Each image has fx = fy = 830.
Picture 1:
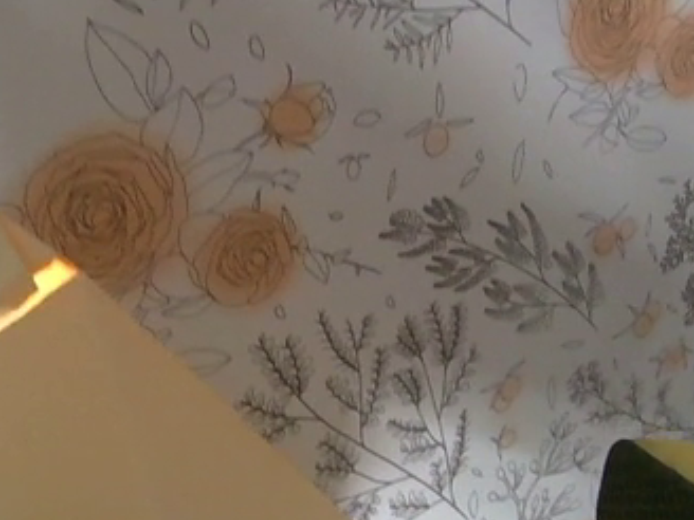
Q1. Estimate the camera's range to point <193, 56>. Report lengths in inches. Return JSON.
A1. {"result_in": 7.3}

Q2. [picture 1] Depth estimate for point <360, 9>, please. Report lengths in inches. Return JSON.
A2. {"result_in": 8.2}

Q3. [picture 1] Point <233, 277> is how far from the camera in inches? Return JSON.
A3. {"result_in": 8.4}

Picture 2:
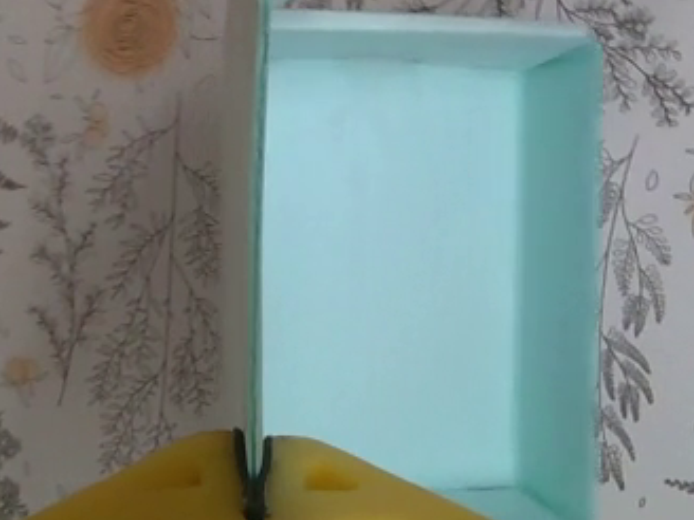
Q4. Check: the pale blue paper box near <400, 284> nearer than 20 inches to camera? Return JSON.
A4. {"result": true}

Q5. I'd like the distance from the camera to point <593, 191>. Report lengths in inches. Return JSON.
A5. {"result_in": 10.1}

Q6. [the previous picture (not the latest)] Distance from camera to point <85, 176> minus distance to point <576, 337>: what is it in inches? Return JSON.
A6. {"result_in": -4.9}

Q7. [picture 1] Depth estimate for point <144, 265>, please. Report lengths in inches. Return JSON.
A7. {"result_in": 7.8}

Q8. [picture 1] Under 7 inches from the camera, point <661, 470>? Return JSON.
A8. {"result": true}

